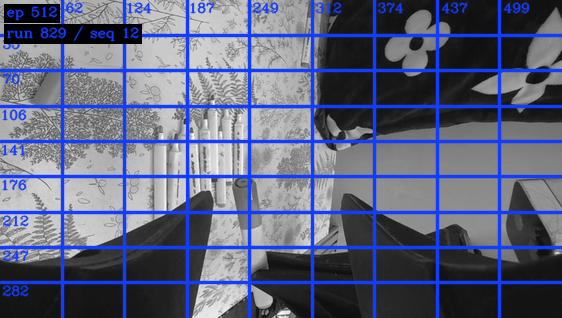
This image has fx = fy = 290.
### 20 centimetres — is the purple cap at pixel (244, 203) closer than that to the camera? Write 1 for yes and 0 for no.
1

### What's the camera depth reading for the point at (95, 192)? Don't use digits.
Twenty-six centimetres

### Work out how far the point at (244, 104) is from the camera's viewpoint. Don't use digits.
Forty-two centimetres

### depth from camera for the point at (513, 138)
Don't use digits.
Sixty-one centimetres

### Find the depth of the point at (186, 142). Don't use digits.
Thirty-two centimetres

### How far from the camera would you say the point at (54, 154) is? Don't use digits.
Twenty-three centimetres

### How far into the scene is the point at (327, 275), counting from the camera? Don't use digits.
Seventeen centimetres

